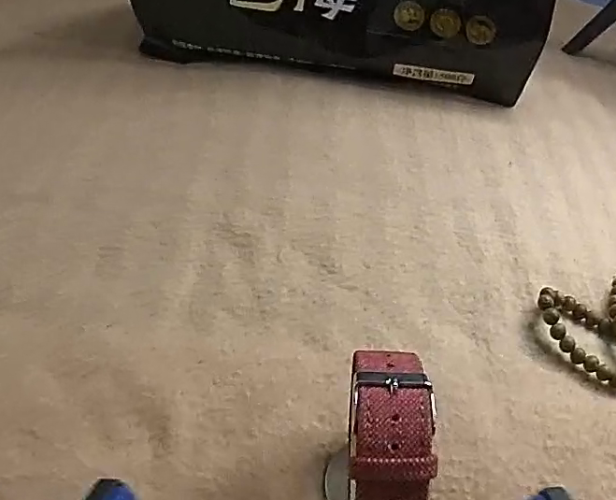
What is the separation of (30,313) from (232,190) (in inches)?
4.02

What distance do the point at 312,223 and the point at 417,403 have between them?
0.122 meters

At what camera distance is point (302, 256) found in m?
0.232

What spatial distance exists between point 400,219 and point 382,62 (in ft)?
0.368

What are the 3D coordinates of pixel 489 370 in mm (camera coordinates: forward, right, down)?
(204, 68, 44)

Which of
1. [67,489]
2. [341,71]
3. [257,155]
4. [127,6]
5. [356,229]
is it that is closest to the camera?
[67,489]

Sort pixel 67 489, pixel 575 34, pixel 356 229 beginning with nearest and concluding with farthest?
pixel 67 489
pixel 356 229
pixel 575 34

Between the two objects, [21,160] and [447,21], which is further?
[447,21]

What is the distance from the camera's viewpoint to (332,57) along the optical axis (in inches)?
12.47

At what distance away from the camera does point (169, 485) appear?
16.6 centimetres

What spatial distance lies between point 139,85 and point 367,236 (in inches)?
6.35

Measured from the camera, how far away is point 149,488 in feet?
0.541

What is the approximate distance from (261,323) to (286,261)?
3.2 cm

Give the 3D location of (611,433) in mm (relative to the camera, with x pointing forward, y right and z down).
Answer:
(189, 116, 66)

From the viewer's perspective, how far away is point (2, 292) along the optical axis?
0.682ft

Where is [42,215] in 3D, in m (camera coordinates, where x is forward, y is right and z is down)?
(0.236, -0.117, -0.018)

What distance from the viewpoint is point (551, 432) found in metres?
0.188

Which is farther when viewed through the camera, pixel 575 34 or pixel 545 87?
pixel 575 34

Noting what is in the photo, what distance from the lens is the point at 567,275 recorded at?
24.0 cm

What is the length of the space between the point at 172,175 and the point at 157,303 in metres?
0.072

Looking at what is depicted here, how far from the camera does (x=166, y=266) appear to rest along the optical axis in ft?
0.731

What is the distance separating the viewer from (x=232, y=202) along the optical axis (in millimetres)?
249

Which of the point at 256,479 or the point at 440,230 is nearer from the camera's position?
the point at 256,479
